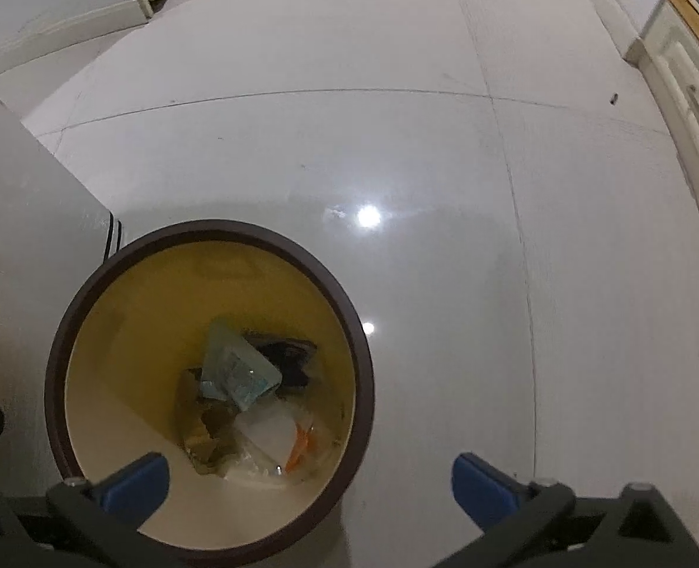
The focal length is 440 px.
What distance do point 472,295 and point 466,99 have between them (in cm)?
34.8

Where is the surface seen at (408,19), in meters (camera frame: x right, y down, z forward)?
(0.123, -0.530, 0.753)

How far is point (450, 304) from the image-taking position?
0.559 m

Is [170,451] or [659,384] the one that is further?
[659,384]

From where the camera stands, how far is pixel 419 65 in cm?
70.4

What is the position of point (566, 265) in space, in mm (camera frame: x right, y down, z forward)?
(312, -36, 578)

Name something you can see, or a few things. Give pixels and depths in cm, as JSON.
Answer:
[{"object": "white wrapper", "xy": [267, 432], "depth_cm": 48.5}, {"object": "round bin", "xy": [211, 271], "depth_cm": 35.7}, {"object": "pale blue packet", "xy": [240, 374], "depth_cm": 45.1}]

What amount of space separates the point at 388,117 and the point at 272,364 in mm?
421

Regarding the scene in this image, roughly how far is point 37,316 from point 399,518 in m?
0.485

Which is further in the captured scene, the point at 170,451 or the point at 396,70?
the point at 396,70

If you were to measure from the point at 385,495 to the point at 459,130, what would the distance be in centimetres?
54.0

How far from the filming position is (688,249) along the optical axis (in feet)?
1.941

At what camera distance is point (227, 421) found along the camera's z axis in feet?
1.624

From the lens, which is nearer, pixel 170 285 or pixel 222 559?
pixel 222 559

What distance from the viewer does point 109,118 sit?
0.685 meters

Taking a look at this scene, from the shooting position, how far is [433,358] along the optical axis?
0.535 metres

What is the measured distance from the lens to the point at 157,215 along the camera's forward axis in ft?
1.996

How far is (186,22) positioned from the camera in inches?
30.41
